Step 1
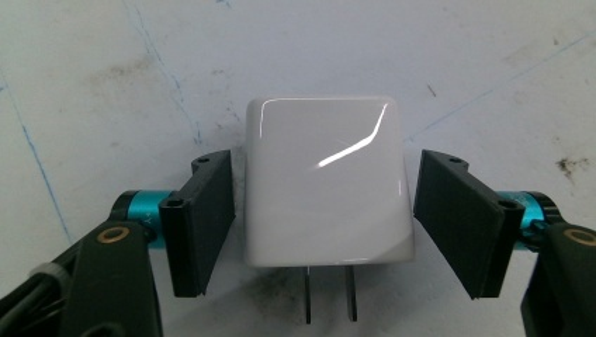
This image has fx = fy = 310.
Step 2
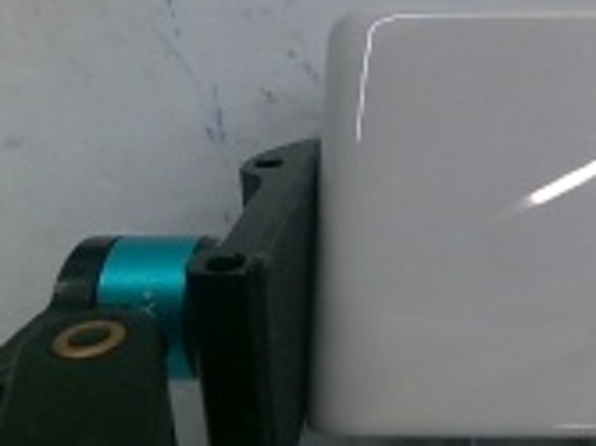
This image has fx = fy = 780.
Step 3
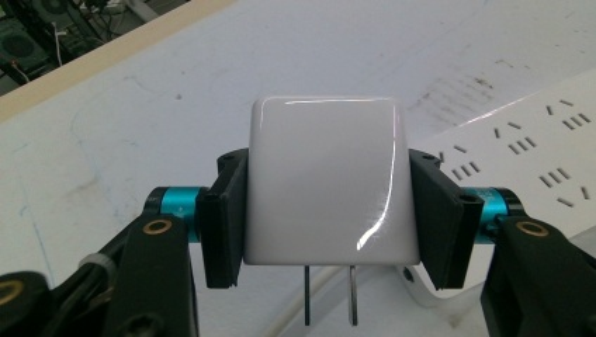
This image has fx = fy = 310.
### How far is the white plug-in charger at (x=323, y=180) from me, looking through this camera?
roughly 7.6 cm

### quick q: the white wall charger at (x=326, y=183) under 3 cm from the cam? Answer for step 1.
no

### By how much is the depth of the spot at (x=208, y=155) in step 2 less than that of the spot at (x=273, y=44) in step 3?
18.8 cm

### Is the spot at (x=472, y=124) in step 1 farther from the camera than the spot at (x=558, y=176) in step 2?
yes

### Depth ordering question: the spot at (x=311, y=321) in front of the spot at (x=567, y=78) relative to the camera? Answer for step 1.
yes

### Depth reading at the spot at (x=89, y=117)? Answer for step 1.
roughly 11.6 cm

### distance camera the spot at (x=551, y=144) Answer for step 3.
roughly 18.9 cm

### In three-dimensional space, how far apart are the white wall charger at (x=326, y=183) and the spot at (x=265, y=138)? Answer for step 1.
roughly 1.9 cm

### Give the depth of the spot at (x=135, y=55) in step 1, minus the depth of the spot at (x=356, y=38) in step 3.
-17.7 cm

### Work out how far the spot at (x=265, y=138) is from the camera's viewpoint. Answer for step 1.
roughly 7.8 cm

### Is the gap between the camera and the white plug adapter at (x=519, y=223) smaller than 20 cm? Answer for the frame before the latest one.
yes

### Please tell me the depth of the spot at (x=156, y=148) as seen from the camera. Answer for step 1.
roughly 11.4 cm

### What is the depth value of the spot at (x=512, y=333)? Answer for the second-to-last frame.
roughly 7.1 cm

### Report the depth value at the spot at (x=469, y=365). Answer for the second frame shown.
roughly 7.1 cm

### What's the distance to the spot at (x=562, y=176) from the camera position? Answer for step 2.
roughly 7.3 cm

